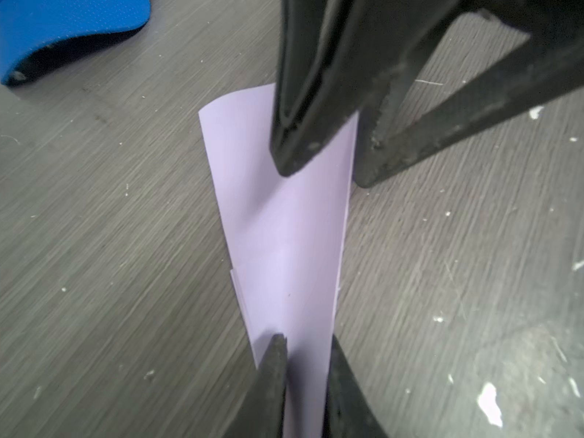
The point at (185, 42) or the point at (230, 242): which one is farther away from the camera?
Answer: point at (185, 42)
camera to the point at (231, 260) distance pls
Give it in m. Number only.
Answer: 0.124
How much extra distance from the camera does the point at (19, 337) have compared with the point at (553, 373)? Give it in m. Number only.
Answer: 0.046
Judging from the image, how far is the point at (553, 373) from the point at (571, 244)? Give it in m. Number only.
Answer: 0.049
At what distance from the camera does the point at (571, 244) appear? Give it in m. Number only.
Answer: 0.097
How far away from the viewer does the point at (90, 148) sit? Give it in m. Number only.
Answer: 0.180
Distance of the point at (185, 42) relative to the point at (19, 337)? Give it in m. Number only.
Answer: 0.226
